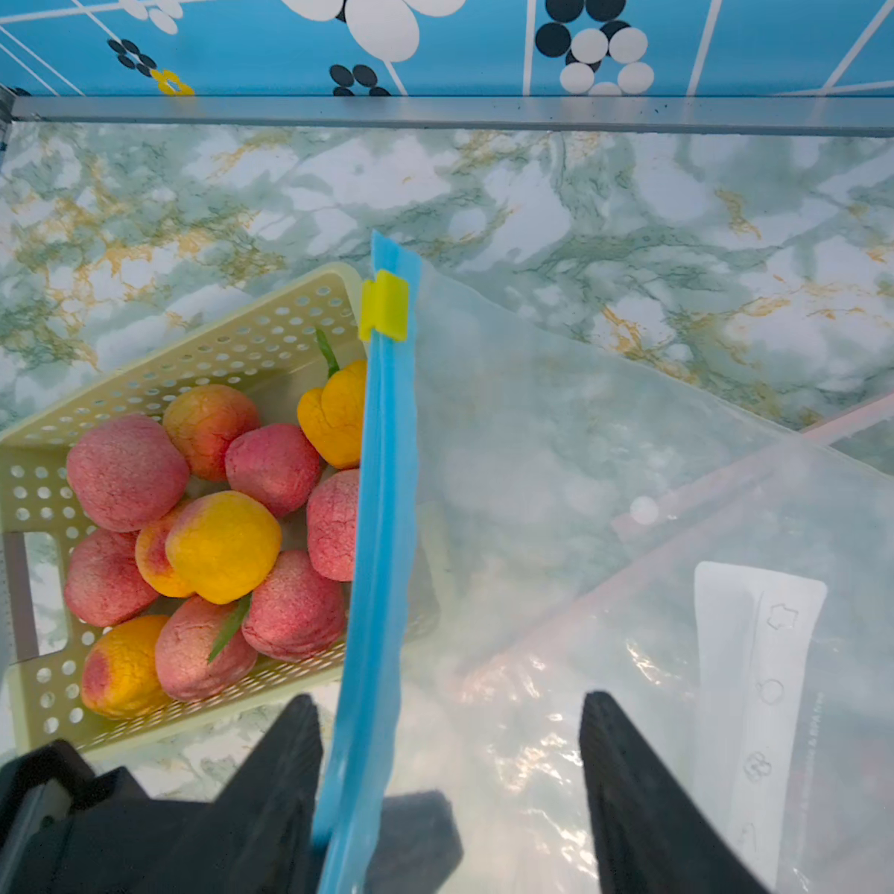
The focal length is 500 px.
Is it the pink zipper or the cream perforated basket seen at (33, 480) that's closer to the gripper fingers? the pink zipper
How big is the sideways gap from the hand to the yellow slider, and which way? 0.012 m to the left
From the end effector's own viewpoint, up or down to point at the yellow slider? up
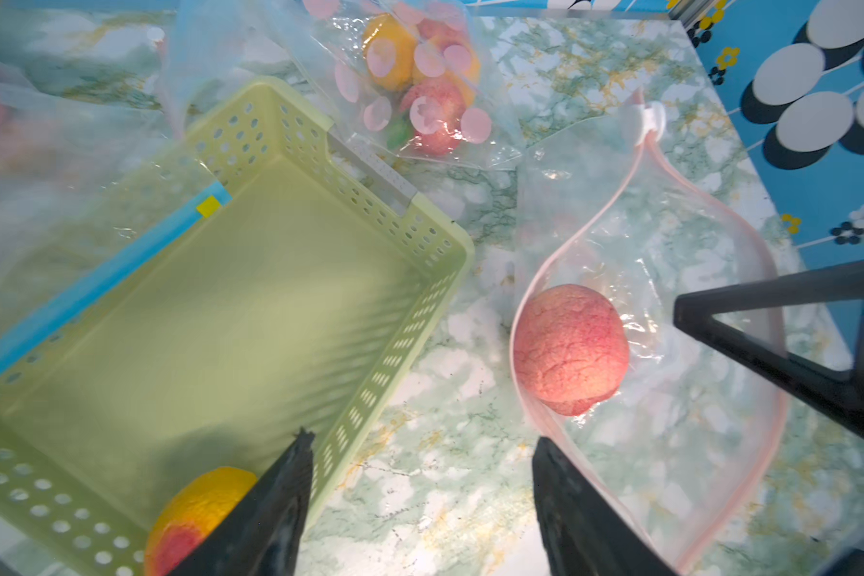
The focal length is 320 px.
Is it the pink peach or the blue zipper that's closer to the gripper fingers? the pink peach
